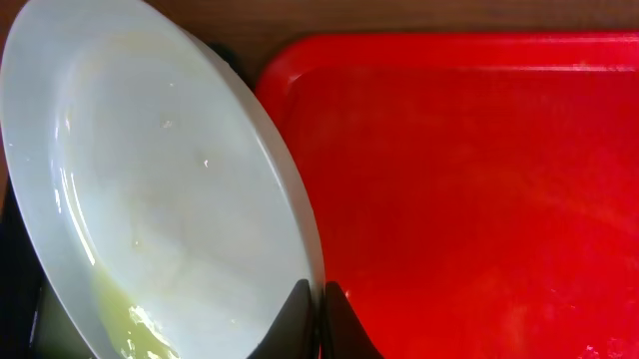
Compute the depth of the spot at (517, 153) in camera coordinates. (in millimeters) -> It's 199 millimeters away.
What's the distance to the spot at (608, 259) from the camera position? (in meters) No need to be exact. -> 0.18 meters or so.
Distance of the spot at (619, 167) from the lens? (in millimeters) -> Approximately 186 millimeters.
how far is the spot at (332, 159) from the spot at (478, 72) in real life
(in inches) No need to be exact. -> Around 4 inches, point to point.
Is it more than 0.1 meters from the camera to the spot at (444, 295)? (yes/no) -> Yes.
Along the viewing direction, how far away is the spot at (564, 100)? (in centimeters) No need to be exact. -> 20 centimeters.
